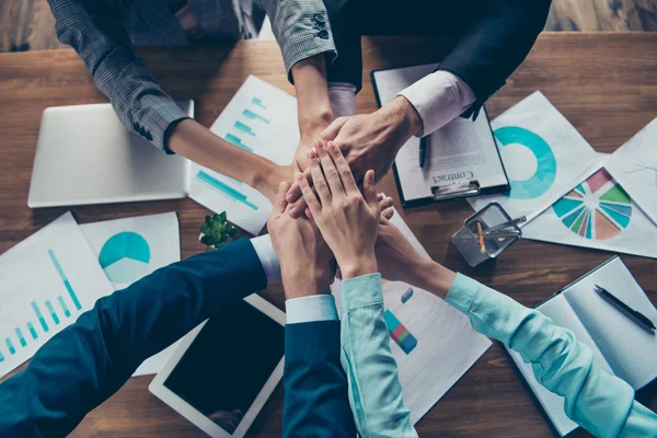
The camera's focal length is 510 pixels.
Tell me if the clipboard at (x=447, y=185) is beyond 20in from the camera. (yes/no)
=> yes
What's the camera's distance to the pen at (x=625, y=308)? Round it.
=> 36in
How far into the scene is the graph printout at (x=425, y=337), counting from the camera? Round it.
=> 36in
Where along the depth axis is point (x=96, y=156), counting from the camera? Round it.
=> 38in
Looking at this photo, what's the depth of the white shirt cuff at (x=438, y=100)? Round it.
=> 36in
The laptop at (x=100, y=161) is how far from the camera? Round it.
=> 38in
